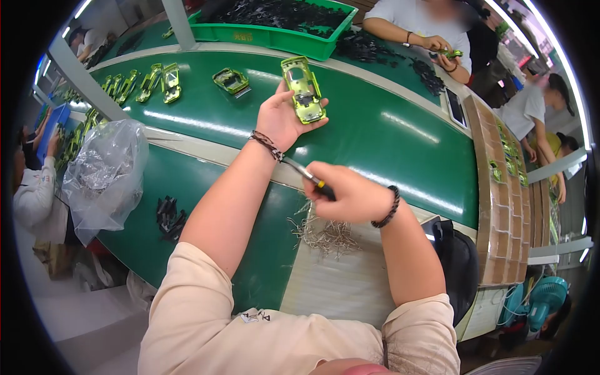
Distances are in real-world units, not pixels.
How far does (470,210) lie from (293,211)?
0.507 metres

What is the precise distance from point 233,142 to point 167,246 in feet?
0.843

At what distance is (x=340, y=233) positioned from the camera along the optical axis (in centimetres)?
33.5

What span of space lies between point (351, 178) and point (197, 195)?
284mm

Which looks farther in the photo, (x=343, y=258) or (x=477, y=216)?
(x=477, y=216)

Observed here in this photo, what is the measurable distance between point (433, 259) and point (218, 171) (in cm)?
41.8

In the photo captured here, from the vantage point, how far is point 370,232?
1.136 feet

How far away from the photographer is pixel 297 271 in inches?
12.65

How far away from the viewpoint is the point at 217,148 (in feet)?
1.152

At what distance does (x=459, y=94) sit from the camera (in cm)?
48.7

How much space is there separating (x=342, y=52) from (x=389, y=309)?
25.98 inches

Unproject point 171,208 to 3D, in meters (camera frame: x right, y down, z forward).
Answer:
(-0.273, 0.029, 0.315)

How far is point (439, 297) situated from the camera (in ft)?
0.771

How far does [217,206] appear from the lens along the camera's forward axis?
0.254 meters

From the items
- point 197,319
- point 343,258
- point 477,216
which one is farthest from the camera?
point 477,216

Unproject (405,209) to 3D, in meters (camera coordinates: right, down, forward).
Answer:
(0.136, 0.020, 0.243)

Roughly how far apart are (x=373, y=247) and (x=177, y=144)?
0.464 meters

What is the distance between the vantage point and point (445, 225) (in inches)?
13.08

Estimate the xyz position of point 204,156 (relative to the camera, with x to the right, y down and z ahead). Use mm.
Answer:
(-208, -77, 344)

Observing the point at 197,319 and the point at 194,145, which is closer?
the point at 197,319

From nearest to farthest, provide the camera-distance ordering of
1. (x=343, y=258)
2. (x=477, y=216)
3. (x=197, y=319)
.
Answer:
1. (x=197, y=319)
2. (x=343, y=258)
3. (x=477, y=216)

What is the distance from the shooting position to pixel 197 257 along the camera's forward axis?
22.3 centimetres
